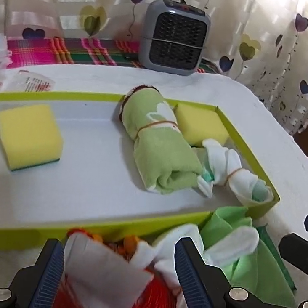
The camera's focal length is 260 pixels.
In the real world, how wide is the rolled green towel @ (160, 156)?
Answer: 4.9 centimeters
Distance of the rolled green towel @ (160, 156) from the lens?
Answer: 21.0 centimeters
